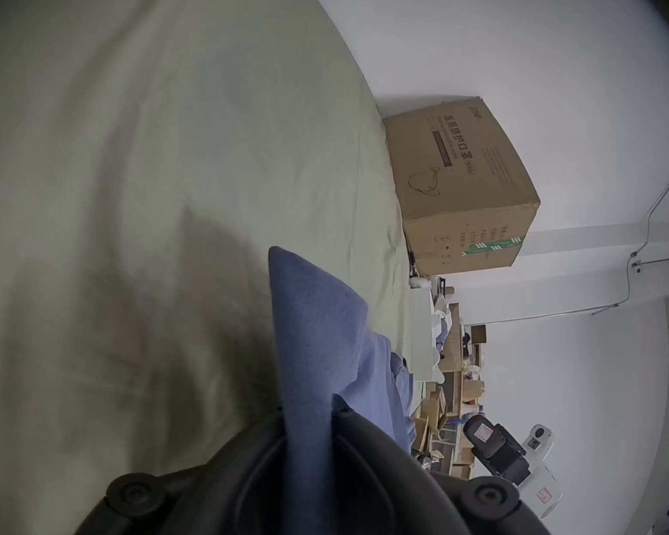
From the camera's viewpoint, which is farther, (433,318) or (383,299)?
(433,318)

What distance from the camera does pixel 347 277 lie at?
27.0 centimetres

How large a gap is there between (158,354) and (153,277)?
0.102 ft

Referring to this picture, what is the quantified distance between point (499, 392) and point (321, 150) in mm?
3403

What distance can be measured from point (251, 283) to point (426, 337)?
638mm

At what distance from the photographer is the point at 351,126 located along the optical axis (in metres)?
0.401

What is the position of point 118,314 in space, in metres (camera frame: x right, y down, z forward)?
(-0.078, 0.015, 0.065)

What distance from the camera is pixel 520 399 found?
2195 millimetres

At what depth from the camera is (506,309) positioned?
8.328 ft

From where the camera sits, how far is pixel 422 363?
629 millimetres

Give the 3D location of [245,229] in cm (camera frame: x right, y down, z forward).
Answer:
(-5.1, -2.3, 13.6)

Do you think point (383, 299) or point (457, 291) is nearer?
point (383, 299)

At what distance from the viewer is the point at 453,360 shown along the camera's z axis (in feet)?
4.923

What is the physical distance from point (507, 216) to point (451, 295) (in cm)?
231.9

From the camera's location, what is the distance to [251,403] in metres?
0.117

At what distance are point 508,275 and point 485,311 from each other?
0.519 m

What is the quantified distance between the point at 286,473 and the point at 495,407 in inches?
135.68

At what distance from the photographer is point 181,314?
91 millimetres

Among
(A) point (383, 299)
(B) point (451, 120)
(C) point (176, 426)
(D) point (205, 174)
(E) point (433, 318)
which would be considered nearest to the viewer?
(C) point (176, 426)

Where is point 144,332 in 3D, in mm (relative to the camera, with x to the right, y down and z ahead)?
(-73, 24, 73)

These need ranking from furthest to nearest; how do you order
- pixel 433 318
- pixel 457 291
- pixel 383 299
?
pixel 457 291 → pixel 433 318 → pixel 383 299

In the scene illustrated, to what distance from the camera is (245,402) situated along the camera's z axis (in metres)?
0.113
